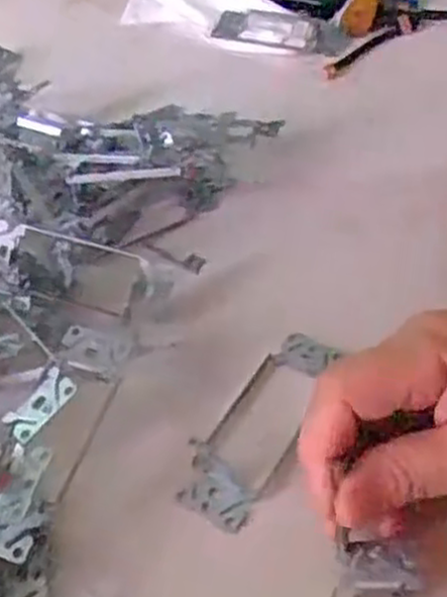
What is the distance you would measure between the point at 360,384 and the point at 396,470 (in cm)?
3.5

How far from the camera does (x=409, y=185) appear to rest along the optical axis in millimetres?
467

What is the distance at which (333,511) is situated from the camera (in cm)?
29.7

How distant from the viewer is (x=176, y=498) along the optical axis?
1.156ft

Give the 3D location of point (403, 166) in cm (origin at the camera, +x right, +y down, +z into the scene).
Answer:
(11.3, -8.3, 47.5)

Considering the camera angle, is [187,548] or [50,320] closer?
[187,548]

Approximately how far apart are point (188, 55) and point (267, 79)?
0.247 feet

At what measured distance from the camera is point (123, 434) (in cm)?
38.1

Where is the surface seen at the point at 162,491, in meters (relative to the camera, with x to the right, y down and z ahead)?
(-0.027, 0.087, 0.356)

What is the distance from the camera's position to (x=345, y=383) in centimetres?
29.8

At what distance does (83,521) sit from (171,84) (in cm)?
35.0

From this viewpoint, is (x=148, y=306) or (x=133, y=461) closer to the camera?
(x=133, y=461)

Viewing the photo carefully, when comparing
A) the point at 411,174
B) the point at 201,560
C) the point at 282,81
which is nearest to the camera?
the point at 201,560

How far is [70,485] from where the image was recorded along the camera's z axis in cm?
35.7

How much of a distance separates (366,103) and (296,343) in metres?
0.209

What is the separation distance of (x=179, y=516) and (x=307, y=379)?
0.089m

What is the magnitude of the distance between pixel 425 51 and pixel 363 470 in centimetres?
36.2

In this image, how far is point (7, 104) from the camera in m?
0.516

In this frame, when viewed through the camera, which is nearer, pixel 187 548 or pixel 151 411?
pixel 187 548

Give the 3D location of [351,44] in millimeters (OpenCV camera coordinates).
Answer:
(98, -193, 568)

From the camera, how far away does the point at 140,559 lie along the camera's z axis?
0.336 metres

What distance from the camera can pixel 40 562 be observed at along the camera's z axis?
334 millimetres

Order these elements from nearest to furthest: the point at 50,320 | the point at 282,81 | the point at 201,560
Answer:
the point at 201,560 < the point at 50,320 < the point at 282,81
